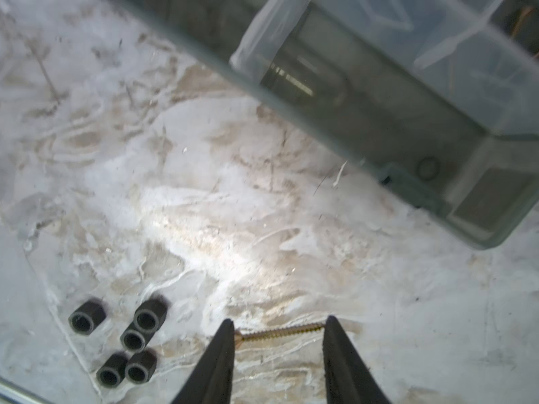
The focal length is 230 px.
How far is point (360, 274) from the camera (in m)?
0.175
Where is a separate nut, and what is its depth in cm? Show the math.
Location: (85, 318)
Edge pixels: (78, 308), (96, 327)
Apparent size = sqrt((96 - 78)**2 + (327 - 308)**2) = 26 px
Actual size ~ 2.0 cm
Depth = focal length * actual size / apparent size = 230 * 2.0 / 26 = 17.7 cm
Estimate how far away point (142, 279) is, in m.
0.183
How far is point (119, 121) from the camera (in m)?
0.158
